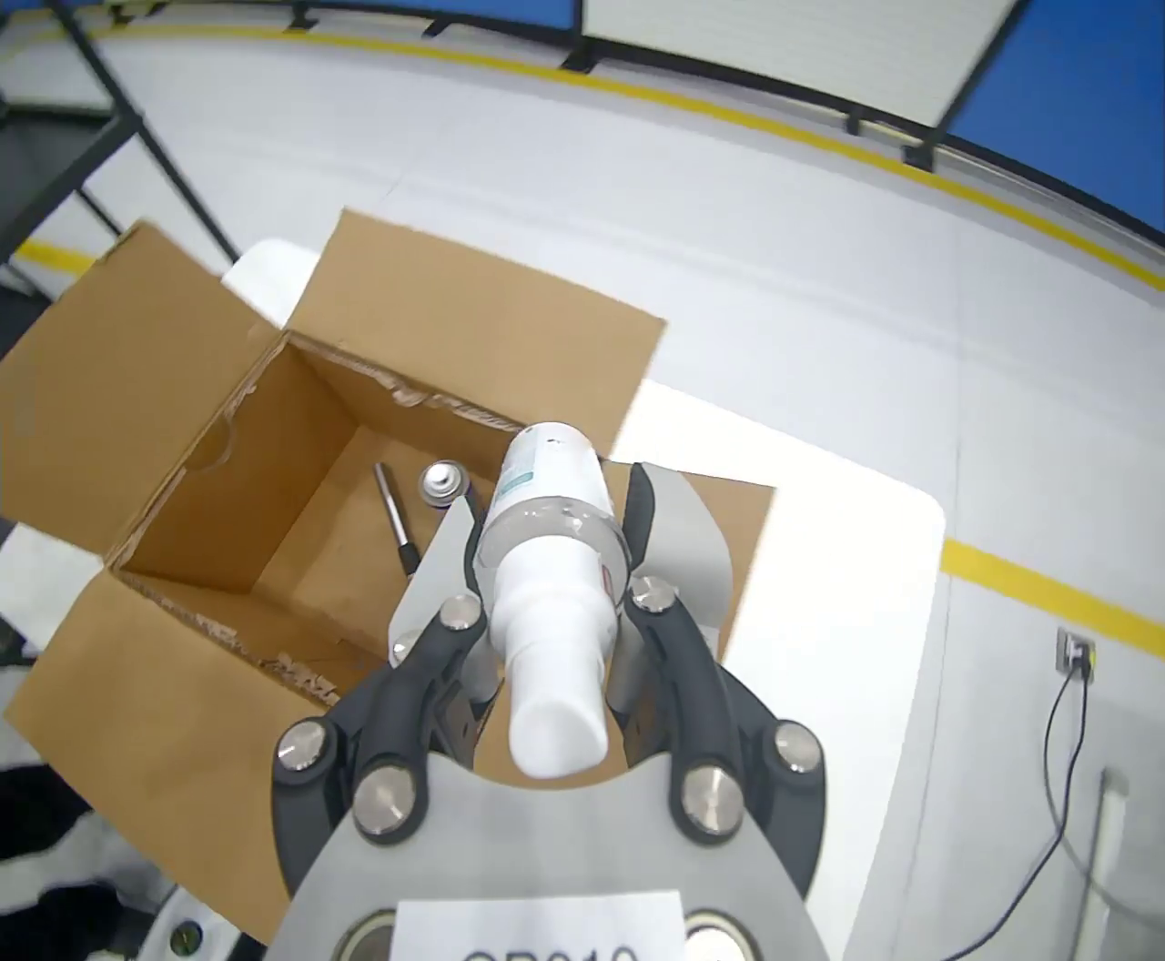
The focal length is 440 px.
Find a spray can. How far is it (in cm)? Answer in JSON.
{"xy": [447, 479], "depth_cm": 38.3}
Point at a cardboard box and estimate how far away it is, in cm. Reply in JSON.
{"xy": [200, 445], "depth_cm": 34.4}
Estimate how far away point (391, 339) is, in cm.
36.0
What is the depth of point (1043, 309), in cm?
137.8
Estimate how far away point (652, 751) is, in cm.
7.4
